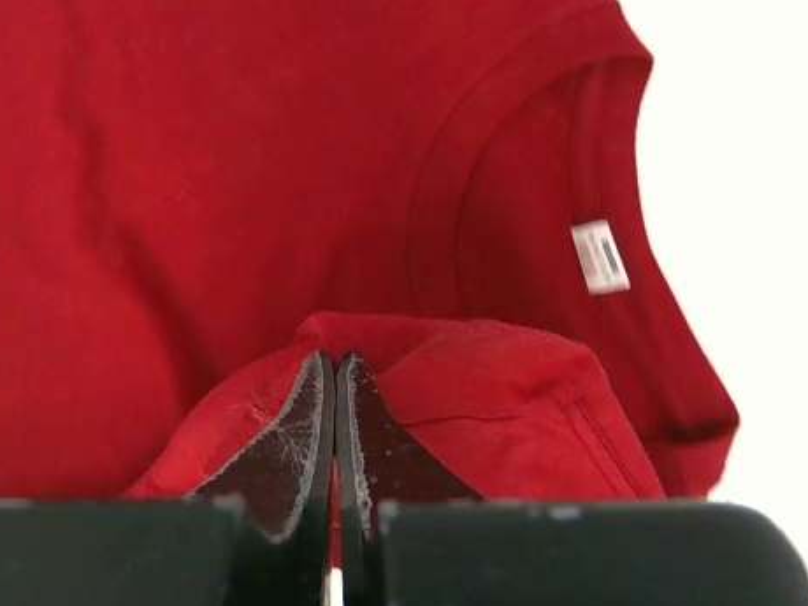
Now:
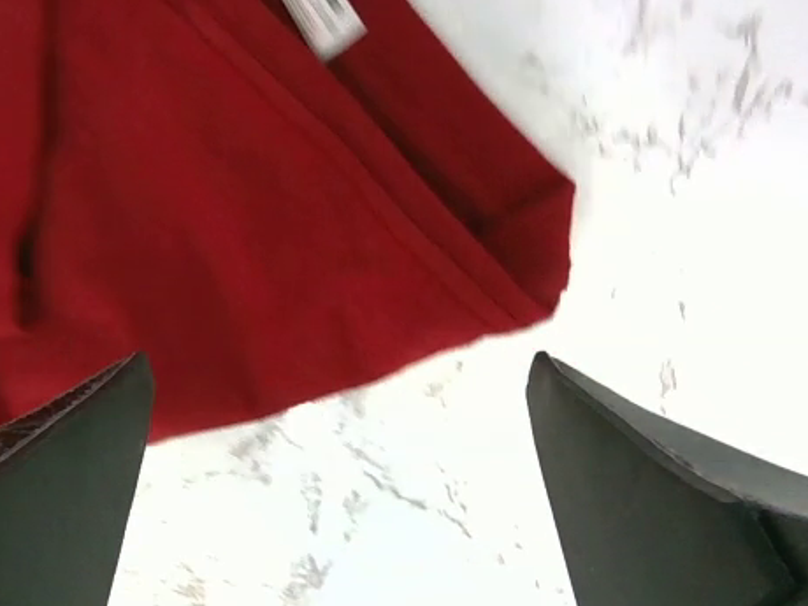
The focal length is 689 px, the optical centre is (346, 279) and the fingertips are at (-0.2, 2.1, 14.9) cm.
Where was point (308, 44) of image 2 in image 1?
[587, 282]
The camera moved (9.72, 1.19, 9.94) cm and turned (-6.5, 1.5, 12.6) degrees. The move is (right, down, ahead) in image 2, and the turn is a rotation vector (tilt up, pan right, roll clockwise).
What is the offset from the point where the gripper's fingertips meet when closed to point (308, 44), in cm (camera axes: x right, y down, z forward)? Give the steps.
Same point in image 1: (587, 282)
Lens distortion: small
Without the rotation = (587, 282) rotated by (6.5, -1.5, -12.6) degrees = (556, 154)
Parallax in x = 556 − 308 = 248 px
Pixels from centre = 556 − 346 = 210 px
Depth = (focal length × move right − pixels from centre × move ahead) ÷ parallax = (689 × 9.72 − 210 × 9.94) ÷ 248 = (6697.08 − 2087.4) ÷ 248 = 4609.68 ÷ 248 = 18.6 cm
Right of the camera = (x − centre x) × depth ÷ focal length = (308 − 346) × 18.6 ÷ 689 = -1.0 cm
Down from the camera = (y − centre y) × depth ÷ focal length = (44 − 279) × 18.6 ÷ 689 = -6.3 cm
Offset = (right, down, depth) − fingertips = (-1.0, -6.3, 18.6) − (-0.2, 2.1, 14.9) = (-0.8, -8.4, 3.7) cm
Would the fingertips close on that exact spot? no
